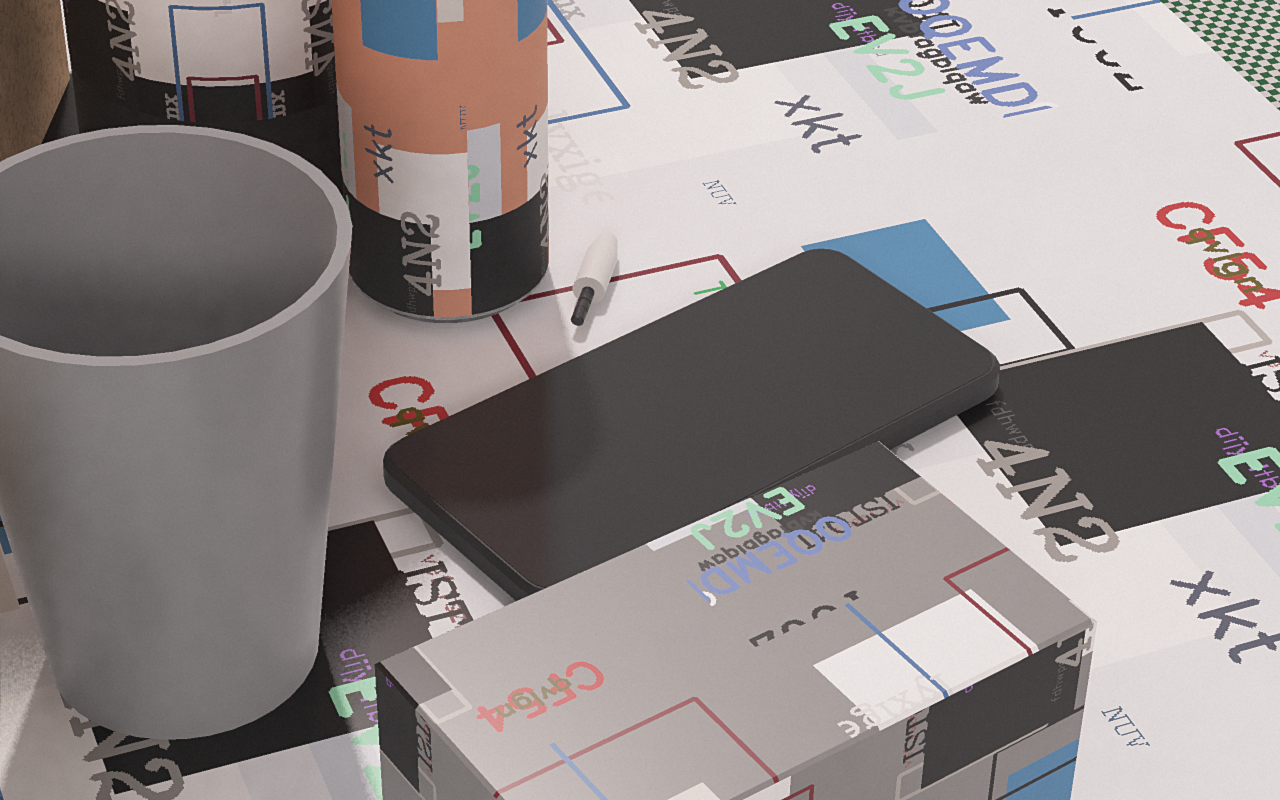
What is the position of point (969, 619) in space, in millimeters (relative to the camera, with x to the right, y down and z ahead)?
(62, 41, 531)

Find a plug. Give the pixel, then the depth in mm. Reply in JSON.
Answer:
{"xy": [594, 275], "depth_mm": 732}

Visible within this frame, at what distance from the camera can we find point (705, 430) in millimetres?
682

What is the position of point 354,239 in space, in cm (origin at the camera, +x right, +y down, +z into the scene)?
(-7.3, -4.1, 72.4)

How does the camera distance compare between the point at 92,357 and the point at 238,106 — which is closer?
the point at 92,357

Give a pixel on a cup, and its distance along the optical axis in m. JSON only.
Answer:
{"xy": [176, 449], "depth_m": 0.547}

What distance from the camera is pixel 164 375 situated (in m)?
0.533

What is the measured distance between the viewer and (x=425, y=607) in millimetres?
642

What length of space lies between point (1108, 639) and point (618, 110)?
0.250 metres

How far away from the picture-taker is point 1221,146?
802 mm

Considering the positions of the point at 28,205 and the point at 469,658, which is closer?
the point at 469,658

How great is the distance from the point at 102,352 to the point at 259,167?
59mm

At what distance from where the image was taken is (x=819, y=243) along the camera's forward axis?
0.760 metres

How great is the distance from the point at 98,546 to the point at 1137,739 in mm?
226

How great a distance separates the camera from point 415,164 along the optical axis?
695mm

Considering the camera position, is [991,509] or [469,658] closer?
[469,658]

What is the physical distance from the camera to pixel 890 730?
510 millimetres

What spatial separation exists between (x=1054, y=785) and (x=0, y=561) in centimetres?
25.2

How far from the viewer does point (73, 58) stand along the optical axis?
0.747 meters
